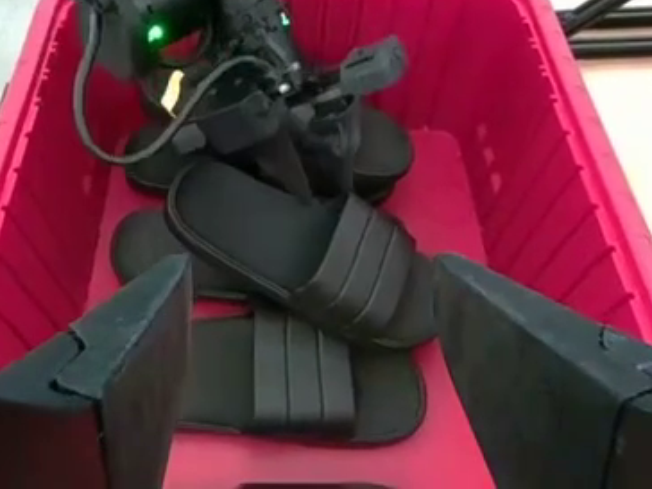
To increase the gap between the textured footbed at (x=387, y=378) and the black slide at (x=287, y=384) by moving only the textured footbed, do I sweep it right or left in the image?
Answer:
right
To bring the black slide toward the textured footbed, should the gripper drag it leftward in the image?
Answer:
no
